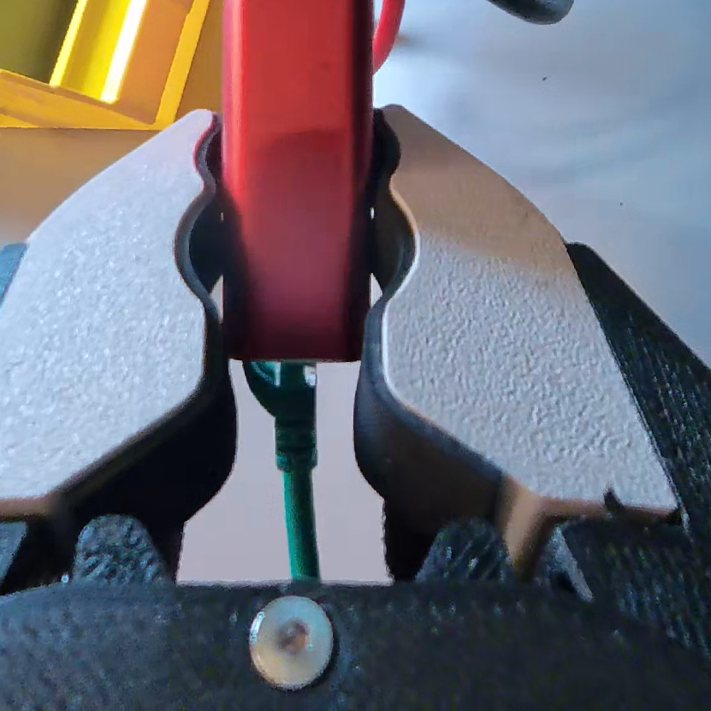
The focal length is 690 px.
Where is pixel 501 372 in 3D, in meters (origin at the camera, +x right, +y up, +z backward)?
(0.016, -0.001, -0.080)

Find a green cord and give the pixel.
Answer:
[290, 442]

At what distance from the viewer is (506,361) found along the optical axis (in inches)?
3.20

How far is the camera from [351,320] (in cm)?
10.7

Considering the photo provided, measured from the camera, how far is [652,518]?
0.071 meters

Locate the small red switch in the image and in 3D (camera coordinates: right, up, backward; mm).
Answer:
[294, 104], at (-9, 38, -97)

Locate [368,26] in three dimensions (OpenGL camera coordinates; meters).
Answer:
(0.002, 0.050, -0.097)

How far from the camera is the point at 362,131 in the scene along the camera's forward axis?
100 millimetres

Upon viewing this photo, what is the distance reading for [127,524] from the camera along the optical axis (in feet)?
0.214

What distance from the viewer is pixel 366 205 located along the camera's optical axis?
0.104 metres

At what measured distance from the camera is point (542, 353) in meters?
0.083

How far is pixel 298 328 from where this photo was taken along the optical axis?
106 mm
